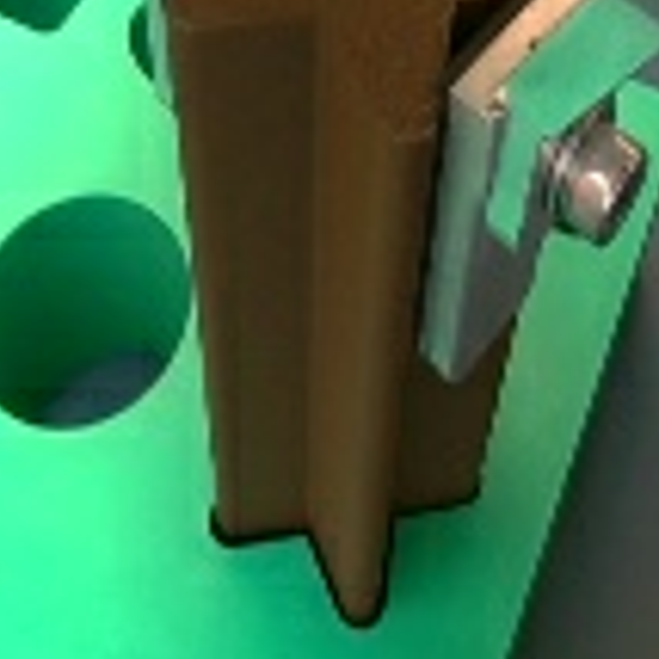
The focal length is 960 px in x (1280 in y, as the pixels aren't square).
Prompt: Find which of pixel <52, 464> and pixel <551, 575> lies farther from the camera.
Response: pixel <551, 575>

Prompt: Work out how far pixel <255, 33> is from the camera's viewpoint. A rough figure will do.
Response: around 12 centimeters

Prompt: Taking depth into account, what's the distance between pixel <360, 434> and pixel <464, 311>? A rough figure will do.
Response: around 3 centimeters

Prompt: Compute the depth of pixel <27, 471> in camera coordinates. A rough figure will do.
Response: around 20 centimeters

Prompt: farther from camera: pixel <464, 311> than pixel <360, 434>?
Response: no

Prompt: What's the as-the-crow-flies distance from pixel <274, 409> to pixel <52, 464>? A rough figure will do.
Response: around 6 centimeters

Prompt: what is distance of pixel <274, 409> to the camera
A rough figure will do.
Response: around 17 centimeters

